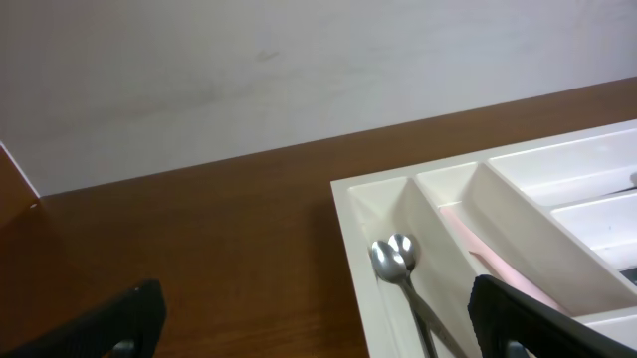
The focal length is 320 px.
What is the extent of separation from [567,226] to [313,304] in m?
0.241

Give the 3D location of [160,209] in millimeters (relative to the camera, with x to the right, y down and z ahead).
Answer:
(-251, 47, 508)

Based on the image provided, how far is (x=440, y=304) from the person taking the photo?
274 millimetres

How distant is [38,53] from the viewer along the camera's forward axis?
52.6 centimetres

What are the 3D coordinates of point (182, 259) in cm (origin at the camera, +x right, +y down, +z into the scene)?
(-16.7, 9.7, 39.2)

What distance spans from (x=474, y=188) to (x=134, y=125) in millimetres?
569

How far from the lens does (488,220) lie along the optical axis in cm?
34.6

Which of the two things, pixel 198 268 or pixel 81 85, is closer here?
pixel 198 268

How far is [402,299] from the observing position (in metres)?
0.286

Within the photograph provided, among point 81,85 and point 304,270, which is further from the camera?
point 81,85

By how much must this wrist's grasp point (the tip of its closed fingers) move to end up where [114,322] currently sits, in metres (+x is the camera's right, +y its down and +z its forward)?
(-0.046, -0.001, -0.022)

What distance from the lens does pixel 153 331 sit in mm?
90

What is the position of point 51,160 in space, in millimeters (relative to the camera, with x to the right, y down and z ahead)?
(-506, -36, 602)

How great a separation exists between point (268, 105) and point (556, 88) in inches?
21.50

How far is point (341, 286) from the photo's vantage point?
1.019 ft

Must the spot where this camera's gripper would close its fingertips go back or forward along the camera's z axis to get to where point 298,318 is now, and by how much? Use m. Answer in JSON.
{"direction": "forward", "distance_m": 0.195}

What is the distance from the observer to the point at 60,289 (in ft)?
1.262

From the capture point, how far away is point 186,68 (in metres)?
0.551

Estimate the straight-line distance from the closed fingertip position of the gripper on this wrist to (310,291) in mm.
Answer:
231

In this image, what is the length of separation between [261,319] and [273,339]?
26mm

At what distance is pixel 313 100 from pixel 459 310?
0.433 meters

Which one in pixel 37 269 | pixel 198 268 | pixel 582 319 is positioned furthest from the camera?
pixel 37 269

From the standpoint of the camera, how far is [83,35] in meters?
0.519

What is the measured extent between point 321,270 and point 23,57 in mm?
603

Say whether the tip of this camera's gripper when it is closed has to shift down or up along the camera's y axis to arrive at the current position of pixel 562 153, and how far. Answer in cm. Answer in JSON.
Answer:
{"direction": "up", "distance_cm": 6.4}

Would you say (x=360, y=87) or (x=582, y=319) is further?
(x=360, y=87)

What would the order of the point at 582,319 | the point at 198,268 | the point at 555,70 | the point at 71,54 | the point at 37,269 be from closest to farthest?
the point at 582,319, the point at 198,268, the point at 37,269, the point at 71,54, the point at 555,70
